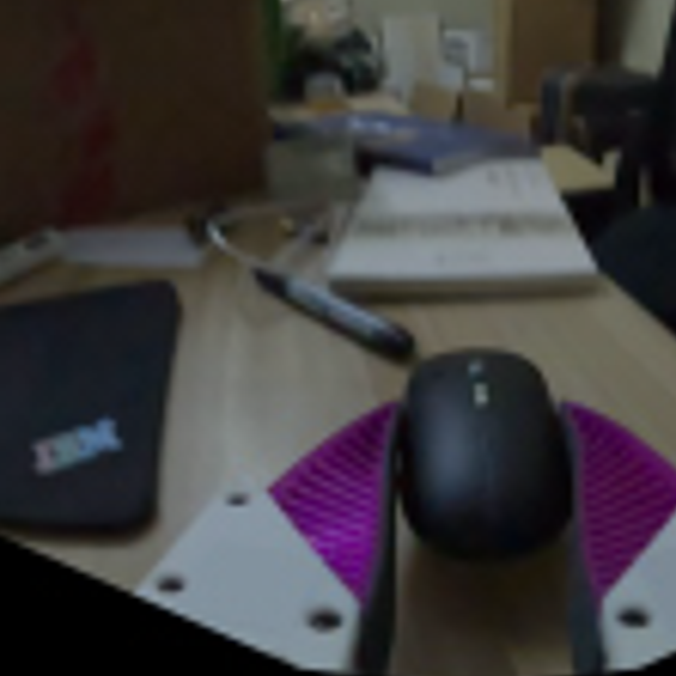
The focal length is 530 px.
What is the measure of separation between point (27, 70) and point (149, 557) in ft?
1.600

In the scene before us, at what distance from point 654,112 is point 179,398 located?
116.8cm

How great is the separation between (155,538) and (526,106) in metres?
2.075

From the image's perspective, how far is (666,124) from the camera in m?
0.996

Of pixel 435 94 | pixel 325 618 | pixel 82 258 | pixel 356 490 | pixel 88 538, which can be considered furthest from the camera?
pixel 435 94

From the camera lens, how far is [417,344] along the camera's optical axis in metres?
0.298

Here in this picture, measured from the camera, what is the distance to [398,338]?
0.285m

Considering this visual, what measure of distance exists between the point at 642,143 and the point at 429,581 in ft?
3.781

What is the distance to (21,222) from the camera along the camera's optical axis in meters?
0.521

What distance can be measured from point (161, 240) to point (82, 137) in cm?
15.5

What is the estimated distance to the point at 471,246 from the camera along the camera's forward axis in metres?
0.350

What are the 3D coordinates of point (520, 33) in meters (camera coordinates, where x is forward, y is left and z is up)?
(1.702, -0.668, 1.152)

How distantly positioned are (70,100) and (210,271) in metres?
0.261

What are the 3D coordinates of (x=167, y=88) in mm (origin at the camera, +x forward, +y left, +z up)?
(480, 185, 235)

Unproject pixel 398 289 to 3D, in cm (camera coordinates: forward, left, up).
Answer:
(33.6, -3.8, 3.1)

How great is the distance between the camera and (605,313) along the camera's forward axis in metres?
0.293

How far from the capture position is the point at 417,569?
0.184 m

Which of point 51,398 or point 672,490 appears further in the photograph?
point 51,398

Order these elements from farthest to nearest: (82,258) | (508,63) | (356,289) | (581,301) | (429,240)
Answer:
(508,63) > (82,258) > (429,240) > (356,289) > (581,301)

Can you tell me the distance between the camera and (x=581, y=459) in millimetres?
120

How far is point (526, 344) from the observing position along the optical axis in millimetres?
284

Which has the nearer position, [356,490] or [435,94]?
[356,490]
